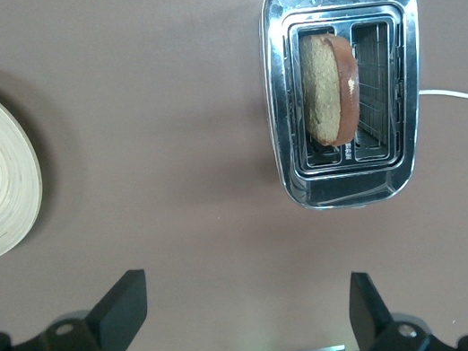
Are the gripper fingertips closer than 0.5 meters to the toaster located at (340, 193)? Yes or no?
Yes
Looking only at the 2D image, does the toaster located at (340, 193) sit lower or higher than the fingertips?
Higher
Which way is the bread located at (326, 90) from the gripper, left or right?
right
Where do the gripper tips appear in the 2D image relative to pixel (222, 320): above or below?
Above
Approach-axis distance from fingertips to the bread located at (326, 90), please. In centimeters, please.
17.5
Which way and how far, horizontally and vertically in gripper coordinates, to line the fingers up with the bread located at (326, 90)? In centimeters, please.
right by 6.1, up by 10.0
